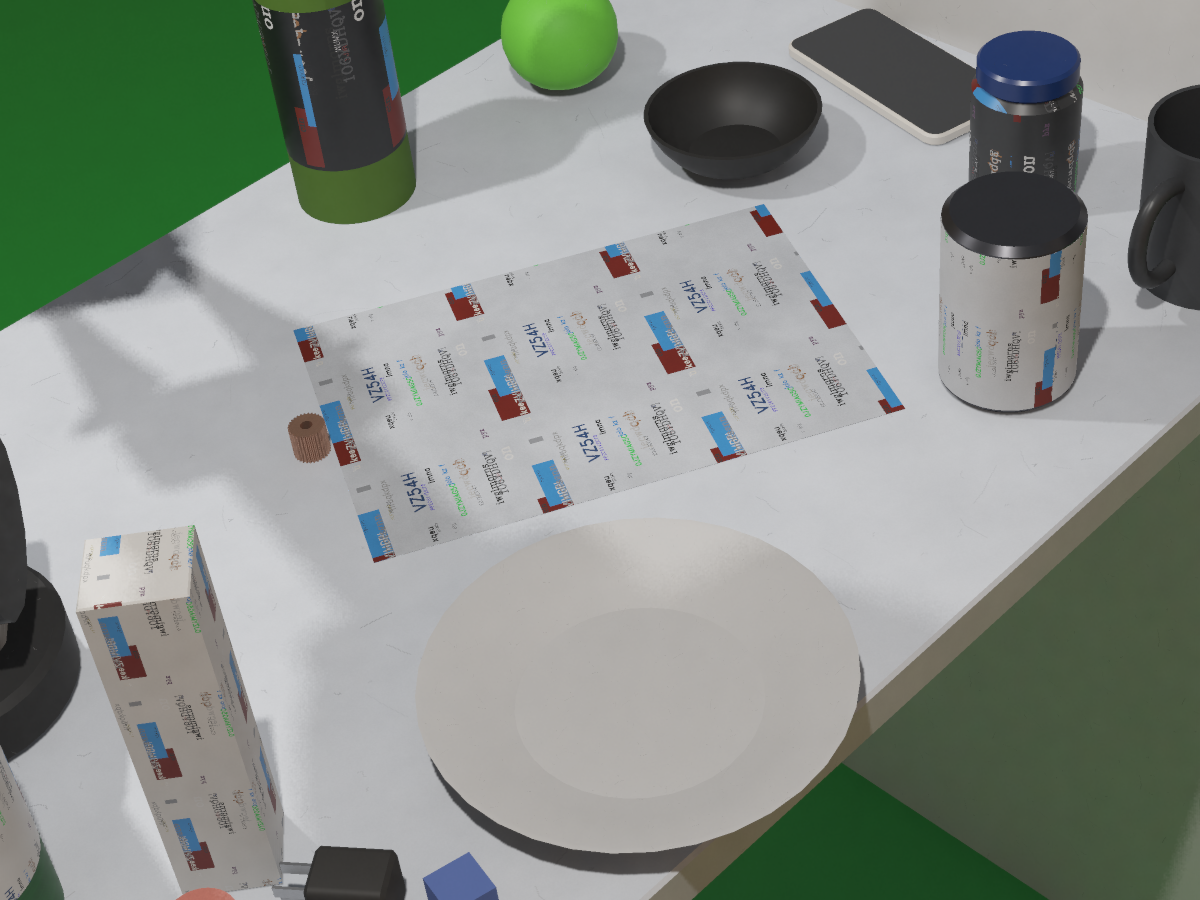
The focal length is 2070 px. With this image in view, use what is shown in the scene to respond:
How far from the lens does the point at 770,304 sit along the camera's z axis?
1.197 m

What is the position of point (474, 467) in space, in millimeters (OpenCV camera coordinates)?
(-68, 9, 1116)

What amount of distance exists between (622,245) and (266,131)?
1.798 metres

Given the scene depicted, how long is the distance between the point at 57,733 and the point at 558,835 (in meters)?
0.266

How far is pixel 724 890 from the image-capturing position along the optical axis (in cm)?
190.8

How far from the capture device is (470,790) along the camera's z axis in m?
0.923

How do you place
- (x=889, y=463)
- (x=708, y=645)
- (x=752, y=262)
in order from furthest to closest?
(x=752, y=262), (x=889, y=463), (x=708, y=645)

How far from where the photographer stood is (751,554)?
1.019m

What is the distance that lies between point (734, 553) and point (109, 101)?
225.0 centimetres

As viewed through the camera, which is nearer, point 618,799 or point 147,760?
point 147,760

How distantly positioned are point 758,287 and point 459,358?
180 millimetres

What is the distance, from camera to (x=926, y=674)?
1004 mm

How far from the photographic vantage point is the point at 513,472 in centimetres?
111.0

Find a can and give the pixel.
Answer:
[1010, 290]

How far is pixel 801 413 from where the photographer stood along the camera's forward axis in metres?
1.124

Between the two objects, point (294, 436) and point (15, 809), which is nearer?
point (15, 809)

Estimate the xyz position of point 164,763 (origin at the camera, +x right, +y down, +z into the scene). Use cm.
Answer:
(-18.1, 13.0, 86.0)

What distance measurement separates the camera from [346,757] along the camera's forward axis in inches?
38.29
